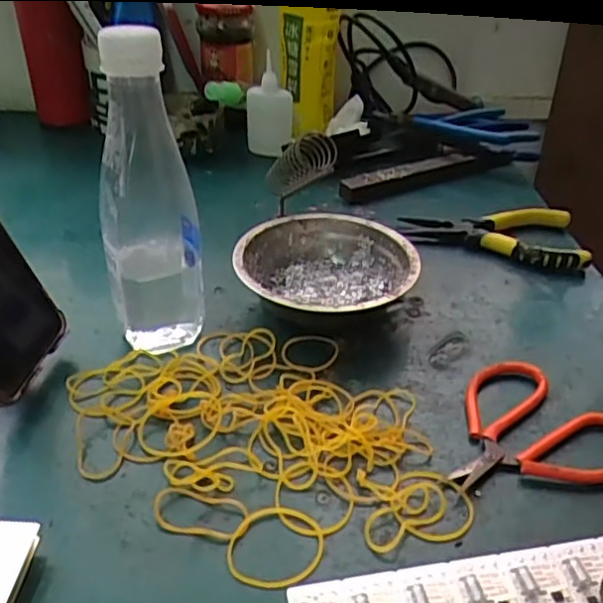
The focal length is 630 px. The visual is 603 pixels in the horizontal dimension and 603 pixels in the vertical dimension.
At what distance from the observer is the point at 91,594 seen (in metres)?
0.278

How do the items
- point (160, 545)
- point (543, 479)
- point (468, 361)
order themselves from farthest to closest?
point (468, 361), point (543, 479), point (160, 545)

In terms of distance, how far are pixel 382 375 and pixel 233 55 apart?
0.410m

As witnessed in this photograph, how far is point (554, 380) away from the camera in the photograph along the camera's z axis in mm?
394

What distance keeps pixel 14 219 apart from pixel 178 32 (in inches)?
10.53

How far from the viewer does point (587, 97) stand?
22.83 inches

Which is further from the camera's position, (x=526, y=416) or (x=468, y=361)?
(x=468, y=361)

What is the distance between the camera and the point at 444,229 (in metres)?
0.504

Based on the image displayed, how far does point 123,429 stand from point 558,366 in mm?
273

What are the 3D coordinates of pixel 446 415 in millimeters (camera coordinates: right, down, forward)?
(85, 67, 371)

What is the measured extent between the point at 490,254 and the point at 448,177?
109 millimetres

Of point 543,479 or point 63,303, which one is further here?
point 63,303

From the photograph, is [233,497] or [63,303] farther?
[63,303]

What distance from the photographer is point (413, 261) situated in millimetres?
419

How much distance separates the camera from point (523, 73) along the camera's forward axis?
1.981 feet

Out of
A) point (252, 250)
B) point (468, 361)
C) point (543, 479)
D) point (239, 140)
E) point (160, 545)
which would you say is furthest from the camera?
point (239, 140)

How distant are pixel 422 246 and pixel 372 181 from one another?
0.081m

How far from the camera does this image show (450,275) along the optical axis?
1.566 ft

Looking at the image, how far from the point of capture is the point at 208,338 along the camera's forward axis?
16.62 inches

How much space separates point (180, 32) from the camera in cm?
66.3

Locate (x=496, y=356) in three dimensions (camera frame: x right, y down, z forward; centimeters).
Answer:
(12.6, 3.6, 41.1)

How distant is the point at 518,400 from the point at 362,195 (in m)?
0.229

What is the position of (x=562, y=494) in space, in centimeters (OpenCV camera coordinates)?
(13.6, 10.1, 33.1)
